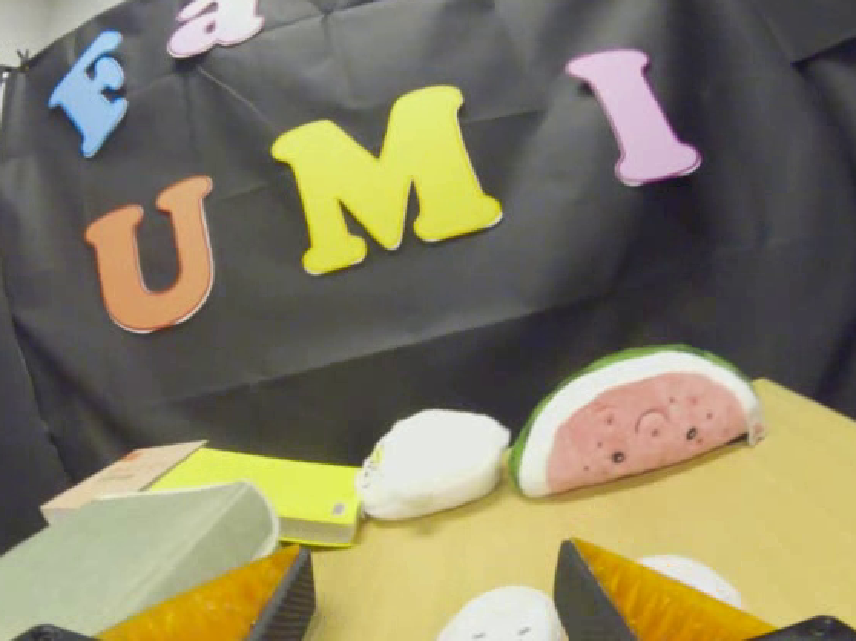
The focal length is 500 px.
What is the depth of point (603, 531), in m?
0.40
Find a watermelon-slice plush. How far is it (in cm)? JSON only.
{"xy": [638, 417], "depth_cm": 47.5}
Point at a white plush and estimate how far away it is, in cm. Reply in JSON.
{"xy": [433, 460], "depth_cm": 51.8}
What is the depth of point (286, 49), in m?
0.75
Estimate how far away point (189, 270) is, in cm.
81.2
